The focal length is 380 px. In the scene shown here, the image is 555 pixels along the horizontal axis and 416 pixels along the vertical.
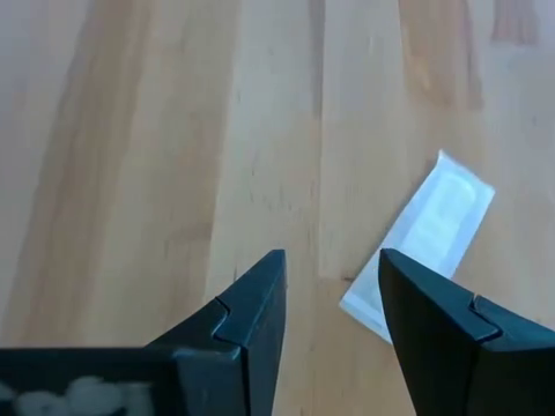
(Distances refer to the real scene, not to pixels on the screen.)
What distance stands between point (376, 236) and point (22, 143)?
161mm

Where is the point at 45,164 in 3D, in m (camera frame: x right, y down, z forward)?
(-0.100, -0.019, 0.170)

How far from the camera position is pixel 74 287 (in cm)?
15.3

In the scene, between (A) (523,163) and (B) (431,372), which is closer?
(B) (431,372)

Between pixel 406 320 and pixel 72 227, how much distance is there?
138mm

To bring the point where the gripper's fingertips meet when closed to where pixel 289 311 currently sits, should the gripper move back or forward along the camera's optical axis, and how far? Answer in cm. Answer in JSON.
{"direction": "forward", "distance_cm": 4.4}

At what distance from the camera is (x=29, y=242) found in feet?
0.519

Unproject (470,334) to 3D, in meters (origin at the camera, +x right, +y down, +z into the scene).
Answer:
(0.032, 0.021, 0.060)

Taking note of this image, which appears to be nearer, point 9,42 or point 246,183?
point 246,183

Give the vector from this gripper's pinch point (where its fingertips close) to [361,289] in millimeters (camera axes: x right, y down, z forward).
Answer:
(17, 16, 48)

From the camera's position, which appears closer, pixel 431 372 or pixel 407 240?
pixel 431 372

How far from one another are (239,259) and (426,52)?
15.1cm

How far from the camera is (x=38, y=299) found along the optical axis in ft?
0.495

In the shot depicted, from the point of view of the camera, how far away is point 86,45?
192 millimetres

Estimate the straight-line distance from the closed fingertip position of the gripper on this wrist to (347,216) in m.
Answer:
0.062

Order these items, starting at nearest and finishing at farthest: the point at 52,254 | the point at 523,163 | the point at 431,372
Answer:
the point at 431,372 < the point at 52,254 < the point at 523,163

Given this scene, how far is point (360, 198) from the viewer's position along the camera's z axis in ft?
0.558

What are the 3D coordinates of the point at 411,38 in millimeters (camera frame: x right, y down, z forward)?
(75, -95, 204)

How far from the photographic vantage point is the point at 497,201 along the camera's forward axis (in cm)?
17.2

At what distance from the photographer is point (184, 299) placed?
0.153m

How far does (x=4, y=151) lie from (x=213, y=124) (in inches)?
3.56

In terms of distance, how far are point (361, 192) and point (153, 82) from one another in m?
0.114

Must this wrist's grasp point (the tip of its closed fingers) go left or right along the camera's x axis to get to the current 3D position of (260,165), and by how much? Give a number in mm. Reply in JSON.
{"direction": "left", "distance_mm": 26}

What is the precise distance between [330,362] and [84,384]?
4.96 inches

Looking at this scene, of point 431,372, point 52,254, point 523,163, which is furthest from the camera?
point 523,163

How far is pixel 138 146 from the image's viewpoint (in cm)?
17.5

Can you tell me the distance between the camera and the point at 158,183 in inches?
6.65
